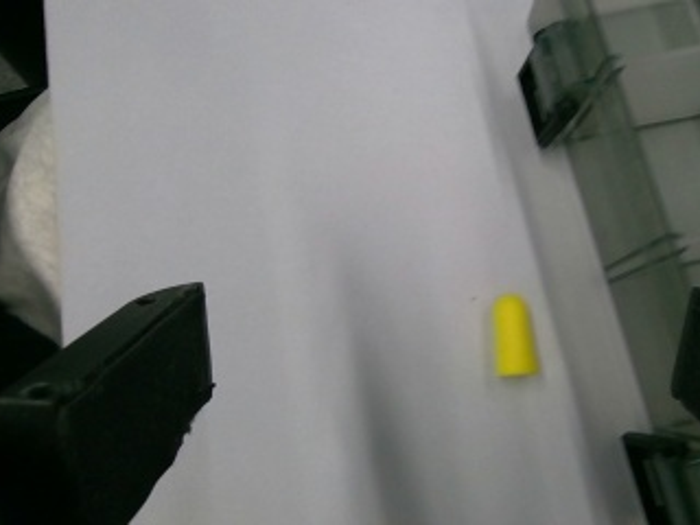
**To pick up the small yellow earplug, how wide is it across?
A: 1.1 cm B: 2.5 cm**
A

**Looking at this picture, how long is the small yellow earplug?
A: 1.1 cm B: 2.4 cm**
B

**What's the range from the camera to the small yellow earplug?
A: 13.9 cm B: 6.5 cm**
A

